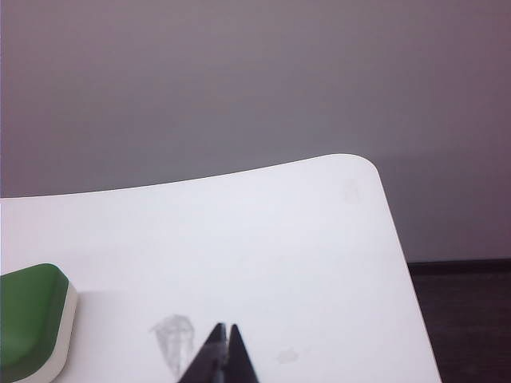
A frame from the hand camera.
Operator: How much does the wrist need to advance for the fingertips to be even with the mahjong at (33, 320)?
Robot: roughly 4.9 in
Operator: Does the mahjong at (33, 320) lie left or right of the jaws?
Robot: left
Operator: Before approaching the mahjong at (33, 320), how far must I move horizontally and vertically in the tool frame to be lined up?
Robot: 6.8 in to the left, 6.1 in down
